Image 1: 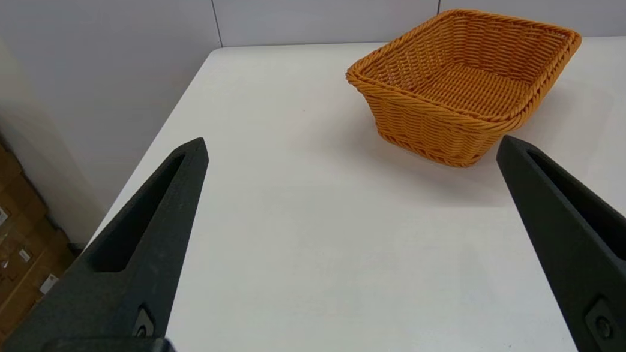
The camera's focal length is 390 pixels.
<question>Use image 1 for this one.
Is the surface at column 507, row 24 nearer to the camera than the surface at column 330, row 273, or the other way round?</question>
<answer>the surface at column 330, row 273</answer>
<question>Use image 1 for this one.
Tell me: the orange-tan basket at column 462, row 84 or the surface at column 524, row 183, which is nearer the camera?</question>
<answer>the surface at column 524, row 183</answer>
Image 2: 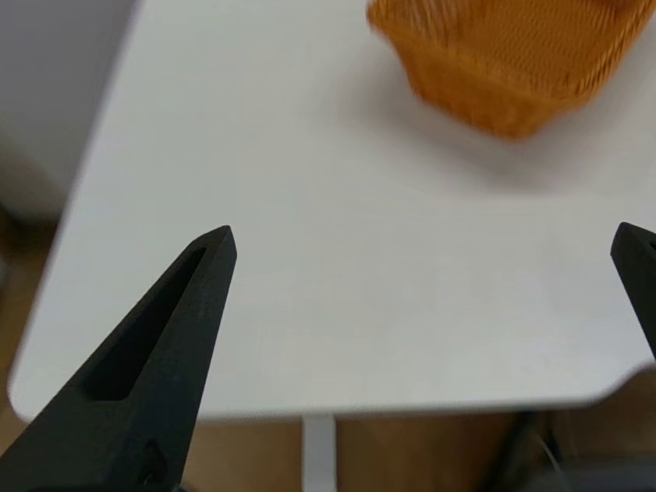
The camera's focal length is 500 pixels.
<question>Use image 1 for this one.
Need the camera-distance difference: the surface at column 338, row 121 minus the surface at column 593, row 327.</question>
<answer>approx. 0.440 m</answer>
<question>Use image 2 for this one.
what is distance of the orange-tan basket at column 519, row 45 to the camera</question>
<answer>approx. 0.492 m</answer>
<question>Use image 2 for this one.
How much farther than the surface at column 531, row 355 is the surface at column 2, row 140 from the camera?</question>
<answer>approx. 0.642 m</answer>
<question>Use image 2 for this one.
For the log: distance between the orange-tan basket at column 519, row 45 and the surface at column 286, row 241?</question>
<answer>approx. 0.312 m</answer>
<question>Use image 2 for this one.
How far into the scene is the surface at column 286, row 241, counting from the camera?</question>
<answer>approx. 0.406 m</answer>
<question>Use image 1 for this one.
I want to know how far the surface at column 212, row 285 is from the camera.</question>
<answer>approx. 0.339 m</answer>
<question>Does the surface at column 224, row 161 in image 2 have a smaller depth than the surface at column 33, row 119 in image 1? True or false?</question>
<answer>true</answer>
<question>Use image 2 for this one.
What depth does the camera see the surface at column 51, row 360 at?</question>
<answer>approx. 0.373 m</answer>
